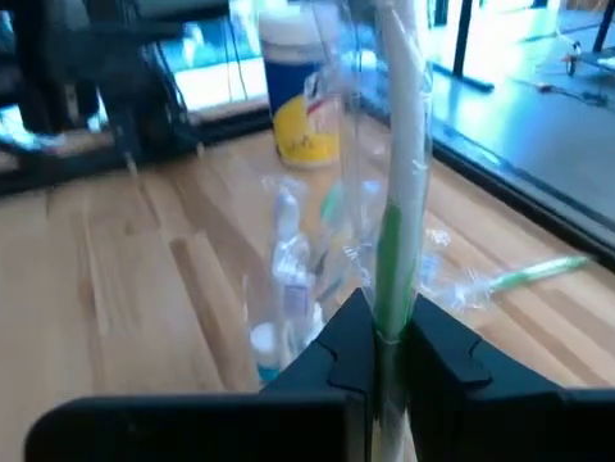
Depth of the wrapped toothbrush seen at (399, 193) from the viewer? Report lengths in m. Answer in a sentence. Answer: Relative to the camera, the wrapped toothbrush seen at (399, 193) sits at a depth of 0.086 meters.
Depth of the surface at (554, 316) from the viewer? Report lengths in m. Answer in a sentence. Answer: Relative to the camera, the surface at (554, 316) sits at a depth of 0.388 meters.
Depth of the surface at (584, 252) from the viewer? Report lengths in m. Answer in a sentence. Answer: Relative to the camera, the surface at (584, 252) sits at a depth of 0.446 meters.
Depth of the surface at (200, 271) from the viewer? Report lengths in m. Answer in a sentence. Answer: Relative to the camera, the surface at (200, 271) sits at a depth of 0.486 meters.
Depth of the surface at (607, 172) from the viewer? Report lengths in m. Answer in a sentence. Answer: Relative to the camera, the surface at (607, 172) sits at a depth of 2.115 meters.
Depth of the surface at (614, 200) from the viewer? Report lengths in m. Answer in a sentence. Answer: Relative to the camera, the surface at (614, 200) sits at a depth of 1.931 meters.
